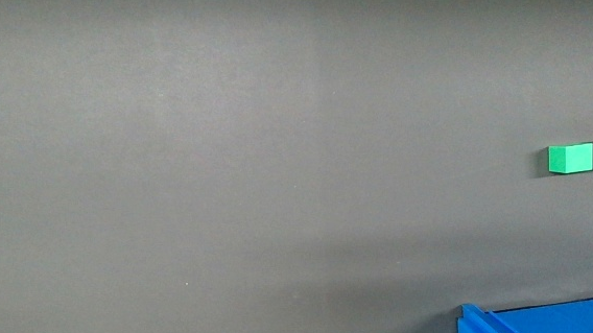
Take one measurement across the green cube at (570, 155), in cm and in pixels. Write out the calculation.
Actual size ≈ 3.5 cm
Edge pixels: (569, 145), (572, 172)
Size in pixels = √((572 - 569)² + (172 - 145)²) = 27 px
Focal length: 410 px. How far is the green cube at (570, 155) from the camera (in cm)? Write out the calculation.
Depth = focal length × actual size / size in pixels = 410 × 3.5 / 27 = 53.1 cm
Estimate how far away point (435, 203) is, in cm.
56.5
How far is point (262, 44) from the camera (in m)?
0.528
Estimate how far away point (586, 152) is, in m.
0.516
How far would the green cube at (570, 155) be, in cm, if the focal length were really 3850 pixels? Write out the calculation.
Depth = focal length × actual size / size in pixels = 3850 × 3.5 / 27 = 499.1 cm
